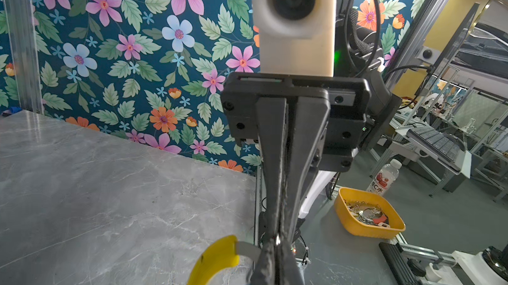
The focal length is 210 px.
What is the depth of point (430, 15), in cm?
59.2
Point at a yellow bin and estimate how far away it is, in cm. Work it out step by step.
Pixel: (351, 195)
Opposite edges: (334, 208), (403, 222)
Span in the image = sqrt((403 - 334)^2 + (222 - 208)^2) = 70 px
Actual span ≈ 26.1 cm
Depth = focal length * actual span / span in the image = 210 * 26.1 / 70 = 78.3 cm
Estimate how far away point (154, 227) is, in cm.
47.6
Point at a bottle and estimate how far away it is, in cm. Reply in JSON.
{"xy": [386, 175], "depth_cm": 87.0}
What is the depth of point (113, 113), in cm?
68.7
